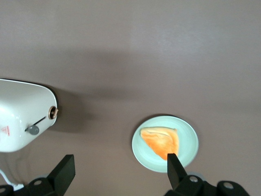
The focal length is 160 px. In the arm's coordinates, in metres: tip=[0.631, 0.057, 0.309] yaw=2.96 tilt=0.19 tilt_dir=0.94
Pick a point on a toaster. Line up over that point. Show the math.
Toaster: pixel (20, 114)
Where the gripper would land: (138, 84)
Error right in the picture ≈ -0.248 m
Error up in the picture ≈ -0.031 m
Picture right, in the arm's axes = (cos(yaw), sin(yaw)) = (cos(2.96), sin(2.96)) = (-0.984, 0.181)
Picture up, in the arm's axes = (-sin(yaw), cos(yaw)) = (-0.181, -0.984)
Move = error right * picture right + error up * picture up = -0.248 * (-0.984, 0.181) + (-0.031) * (-0.181, -0.984) = (0.250, -0.014) m
Target = tip + move = (0.631, 0.057) + (0.250, -0.014) = (0.881, 0.043) m
Distance to move = sqrt(0.250^2 + (-0.014)^2) = 0.250 m
Lined up before the move (within 0.02 m)? 0.250 >= 0.02, so no
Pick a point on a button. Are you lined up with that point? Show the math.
Button: pixel (34, 130)
Where the gripper would land: (138, 84)
Error right in the picture ≈ -0.226 m
Error up in the picture ≈ -0.070 m
Picture right, in the arm's axes = (cos(yaw), sin(yaw)) = (cos(2.96), sin(2.96)) = (-0.984, 0.181)
Picture up, in the arm's axes = (-sin(yaw), cos(yaw)) = (-0.181, -0.984)
Move = error right * picture right + error up * picture up = -0.226 * (-0.984, 0.181) + (-0.070) * (-0.181, -0.984) = (0.235, 0.028) m
Target = tip + move = (0.631, 0.057) + (0.235, 0.028) = (0.866, 0.085) m
Distance to move = sqrt(0.235^2 + 0.028^2) = 0.237 m
Lined up (within 0.02 m)? 0.237 >= 0.02, so no
